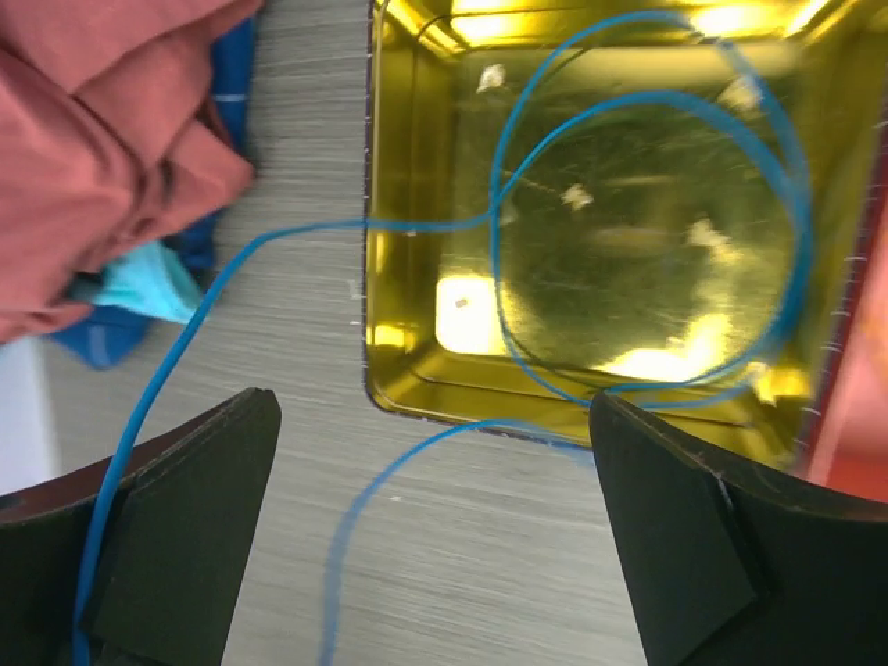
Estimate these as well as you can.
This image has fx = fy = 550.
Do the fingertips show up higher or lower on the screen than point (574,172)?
lower
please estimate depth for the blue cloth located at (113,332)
about 0.31 m
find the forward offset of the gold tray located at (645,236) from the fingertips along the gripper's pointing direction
about 0.10 m
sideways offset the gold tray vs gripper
0.09 m to the right
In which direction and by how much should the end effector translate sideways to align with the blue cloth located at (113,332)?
0.19 m to the left
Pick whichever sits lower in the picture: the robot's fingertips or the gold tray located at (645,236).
the robot's fingertips
